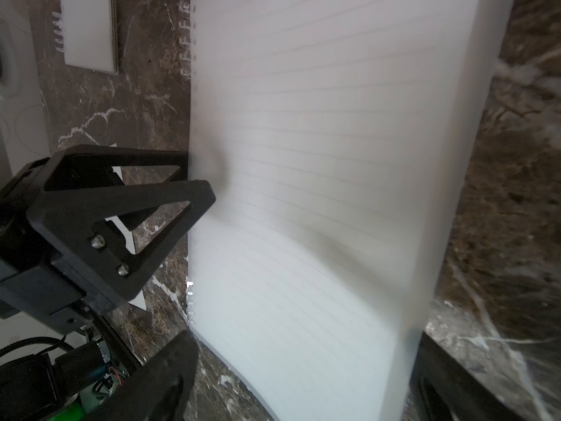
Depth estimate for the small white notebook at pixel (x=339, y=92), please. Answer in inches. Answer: 4.4 inches.
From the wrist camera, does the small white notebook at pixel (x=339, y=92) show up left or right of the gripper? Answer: Right.
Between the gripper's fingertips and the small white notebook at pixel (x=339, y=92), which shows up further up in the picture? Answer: The small white notebook at pixel (x=339, y=92).
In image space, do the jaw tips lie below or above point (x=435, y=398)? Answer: Above.
